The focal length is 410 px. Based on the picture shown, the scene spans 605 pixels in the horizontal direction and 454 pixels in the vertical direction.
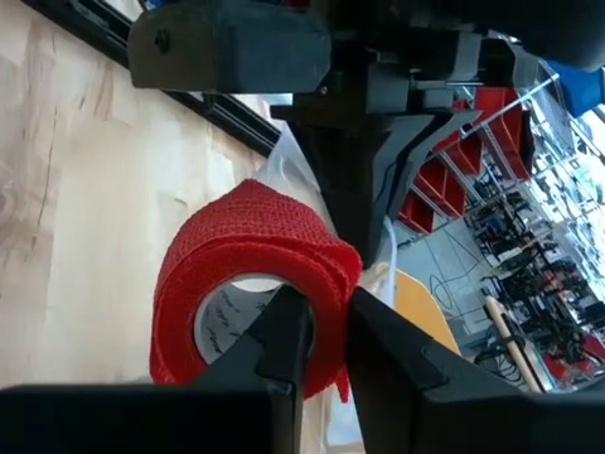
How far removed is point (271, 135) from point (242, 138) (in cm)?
8.0

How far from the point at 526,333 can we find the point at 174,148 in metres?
2.748

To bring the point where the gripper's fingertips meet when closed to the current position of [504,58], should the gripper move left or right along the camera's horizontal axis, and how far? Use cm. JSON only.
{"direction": "right", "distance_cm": 8.1}

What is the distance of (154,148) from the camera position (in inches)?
17.63

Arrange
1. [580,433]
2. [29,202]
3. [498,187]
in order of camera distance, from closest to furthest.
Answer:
[580,433] < [29,202] < [498,187]

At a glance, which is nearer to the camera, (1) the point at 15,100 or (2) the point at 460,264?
(1) the point at 15,100

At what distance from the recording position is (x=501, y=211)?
404.8cm

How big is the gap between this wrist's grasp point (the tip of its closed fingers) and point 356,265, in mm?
14

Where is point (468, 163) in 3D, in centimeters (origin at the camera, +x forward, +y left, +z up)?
(311.0, -124.7, 48.0)

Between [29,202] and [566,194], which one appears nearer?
[29,202]

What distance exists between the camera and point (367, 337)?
0.081 meters

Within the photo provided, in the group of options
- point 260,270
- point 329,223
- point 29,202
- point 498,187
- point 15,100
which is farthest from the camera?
point 498,187

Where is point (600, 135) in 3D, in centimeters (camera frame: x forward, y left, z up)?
(368.4, -264.7, 81.2)

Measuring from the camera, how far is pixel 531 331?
2703 mm

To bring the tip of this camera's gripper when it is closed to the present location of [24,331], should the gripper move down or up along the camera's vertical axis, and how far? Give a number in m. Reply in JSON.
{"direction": "down", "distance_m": 0.047}

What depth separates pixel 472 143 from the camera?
304.5cm

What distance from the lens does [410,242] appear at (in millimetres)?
4105

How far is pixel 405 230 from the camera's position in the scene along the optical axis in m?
3.858

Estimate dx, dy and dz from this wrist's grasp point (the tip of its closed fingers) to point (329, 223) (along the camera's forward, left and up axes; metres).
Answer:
(0.075, -0.005, 0.021)

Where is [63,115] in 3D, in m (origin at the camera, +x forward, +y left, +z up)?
(0.364, 0.219, 0.102)

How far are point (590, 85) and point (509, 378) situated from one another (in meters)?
1.916

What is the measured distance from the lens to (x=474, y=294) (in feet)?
13.640

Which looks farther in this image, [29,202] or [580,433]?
[29,202]

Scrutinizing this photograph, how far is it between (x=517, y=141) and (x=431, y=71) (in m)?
3.386

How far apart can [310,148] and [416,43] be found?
5.7 cm

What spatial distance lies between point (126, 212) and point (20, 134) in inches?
4.03

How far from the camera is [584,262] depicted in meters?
3.683
